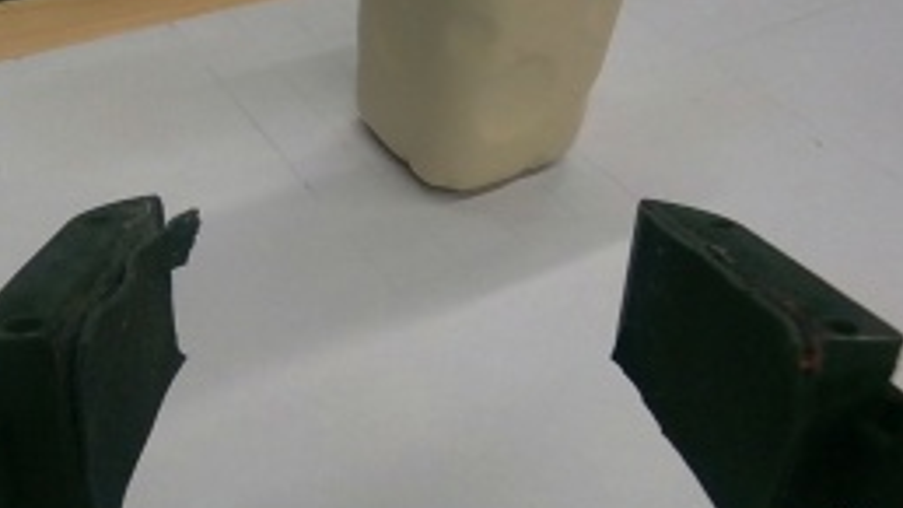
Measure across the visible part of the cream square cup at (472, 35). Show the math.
Actual span ≈ 9.7 cm
Opposite edges: (358, 35), (610, 35)
Span in the image = 610 - 358 = 252 px
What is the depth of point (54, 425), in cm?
7.6
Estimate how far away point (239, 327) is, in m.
0.265
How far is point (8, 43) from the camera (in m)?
0.415
